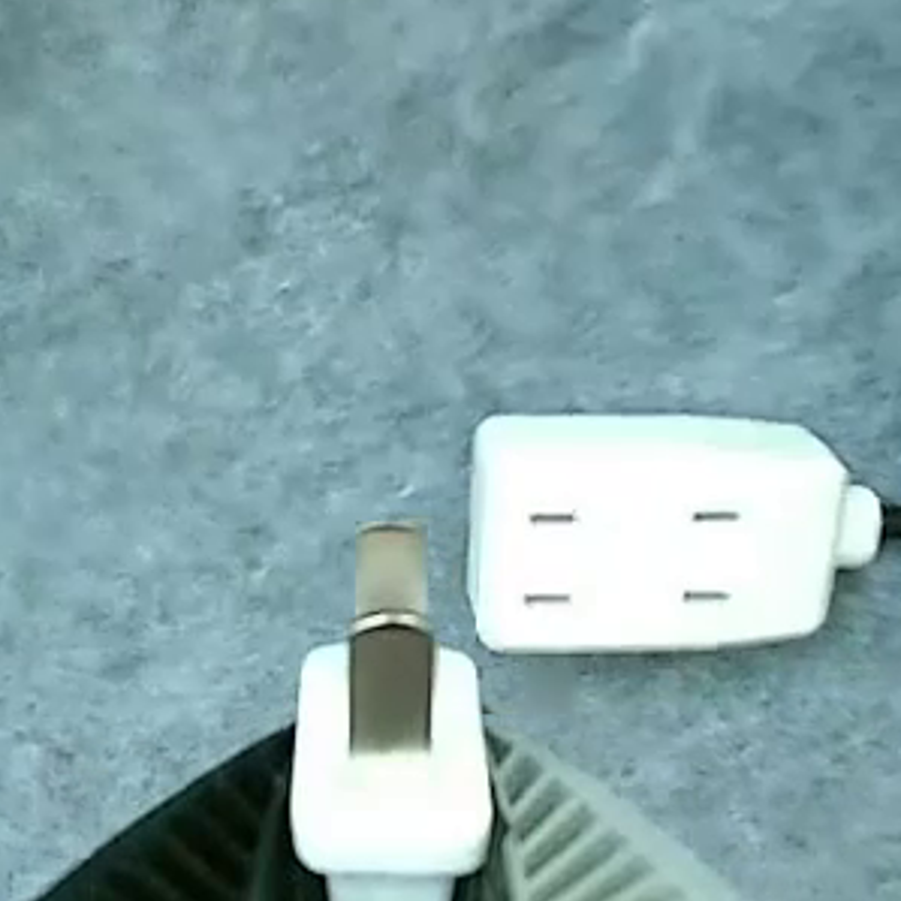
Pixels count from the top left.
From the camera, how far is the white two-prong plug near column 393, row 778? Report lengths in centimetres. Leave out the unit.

11.7

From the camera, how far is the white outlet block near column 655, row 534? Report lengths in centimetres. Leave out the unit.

17.9

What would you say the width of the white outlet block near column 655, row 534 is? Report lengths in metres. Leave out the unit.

0.032

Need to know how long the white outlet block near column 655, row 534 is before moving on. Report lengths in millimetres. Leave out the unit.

58

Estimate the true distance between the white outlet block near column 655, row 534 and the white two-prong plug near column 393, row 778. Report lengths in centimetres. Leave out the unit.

7.4

